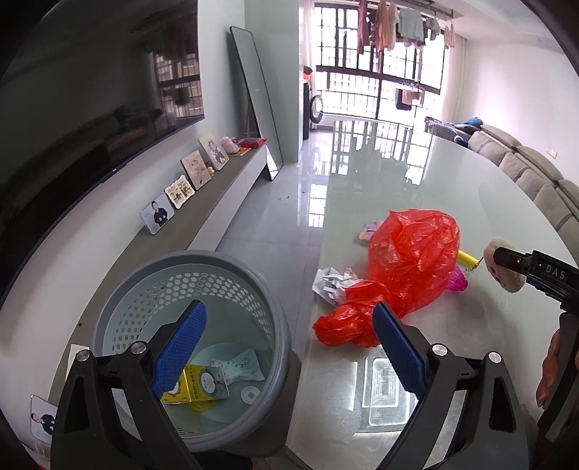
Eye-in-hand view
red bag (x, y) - (408,264)
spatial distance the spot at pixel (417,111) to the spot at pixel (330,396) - 4108 millimetres
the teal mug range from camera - No teal mug in this image
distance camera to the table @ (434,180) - 441 millimetres
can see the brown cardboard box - No
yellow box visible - Yes
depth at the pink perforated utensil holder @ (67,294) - No pink perforated utensil holder in view
